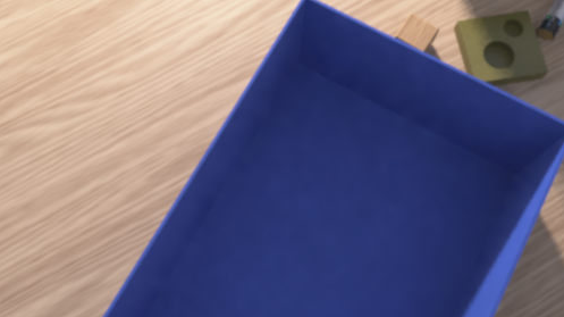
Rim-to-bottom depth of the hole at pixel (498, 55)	0.012 m
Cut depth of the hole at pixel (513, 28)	0.010 m
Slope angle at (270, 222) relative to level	0 degrees
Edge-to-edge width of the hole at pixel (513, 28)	0.020 m
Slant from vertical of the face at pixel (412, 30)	90 degrees
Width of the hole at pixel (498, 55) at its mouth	0.030 m
